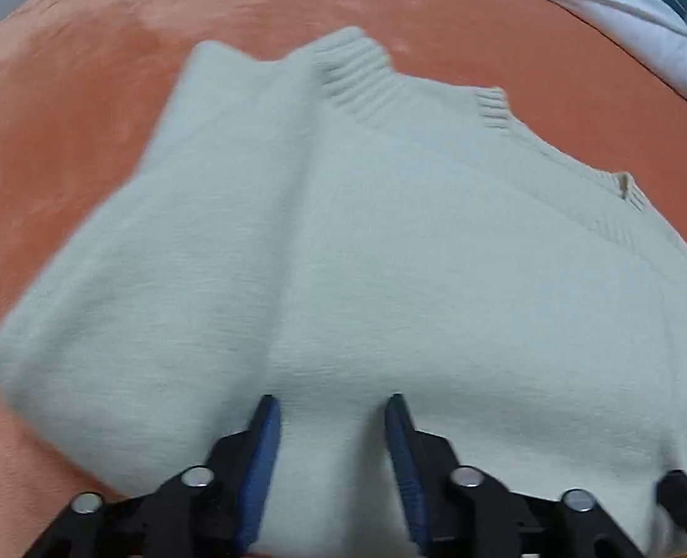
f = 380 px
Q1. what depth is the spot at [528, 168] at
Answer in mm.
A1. The spot at [528, 168] sits about 217 millimetres away.

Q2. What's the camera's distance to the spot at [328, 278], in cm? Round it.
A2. Roughly 14 centimetres from the viewpoint.

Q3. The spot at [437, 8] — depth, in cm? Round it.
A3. About 36 centimetres from the camera.

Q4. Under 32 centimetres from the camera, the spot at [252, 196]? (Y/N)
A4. Y.

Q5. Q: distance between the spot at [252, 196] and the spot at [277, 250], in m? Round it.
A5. Around 0.02 metres, point to point.

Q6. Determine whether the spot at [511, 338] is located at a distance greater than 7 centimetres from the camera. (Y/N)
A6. Y.

